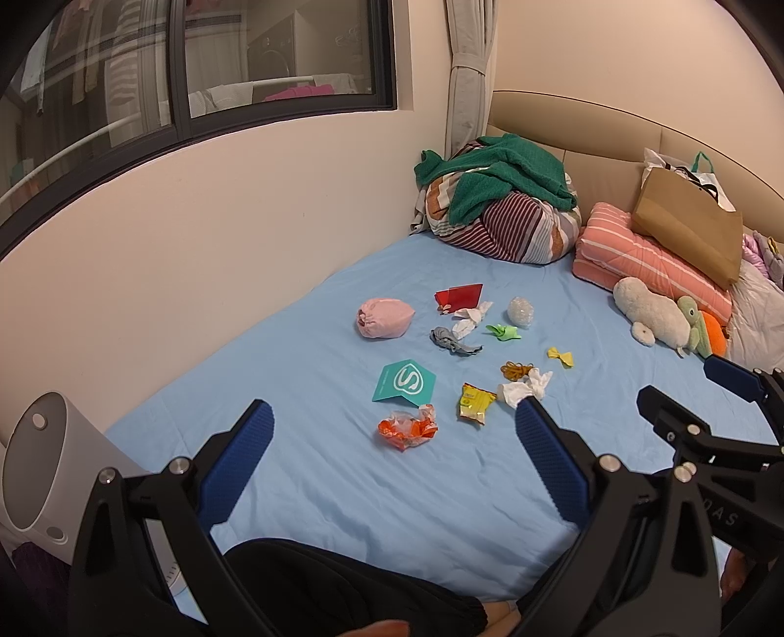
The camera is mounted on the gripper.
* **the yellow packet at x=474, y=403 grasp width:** 53 mm
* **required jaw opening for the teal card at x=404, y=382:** 108 mm
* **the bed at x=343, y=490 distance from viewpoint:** 400 mm
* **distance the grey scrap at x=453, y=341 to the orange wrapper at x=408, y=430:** 253 mm
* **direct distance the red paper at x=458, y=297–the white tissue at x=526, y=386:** 277 mm
